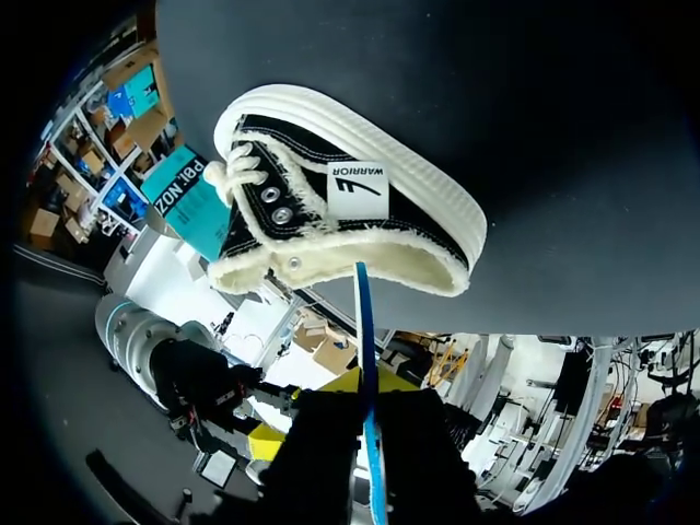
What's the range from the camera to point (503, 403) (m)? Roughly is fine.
approximately 3.1 m
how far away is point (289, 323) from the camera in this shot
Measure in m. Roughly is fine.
approximately 1.5 m
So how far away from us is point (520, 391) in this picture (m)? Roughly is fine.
approximately 2.7 m
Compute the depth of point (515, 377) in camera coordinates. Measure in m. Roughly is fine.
approximately 2.4 m
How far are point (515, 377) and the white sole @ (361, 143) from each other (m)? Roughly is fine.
approximately 3.4 m
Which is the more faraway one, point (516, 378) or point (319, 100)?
point (516, 378)
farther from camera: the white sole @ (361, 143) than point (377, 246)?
no
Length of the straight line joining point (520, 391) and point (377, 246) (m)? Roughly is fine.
approximately 3.9 m
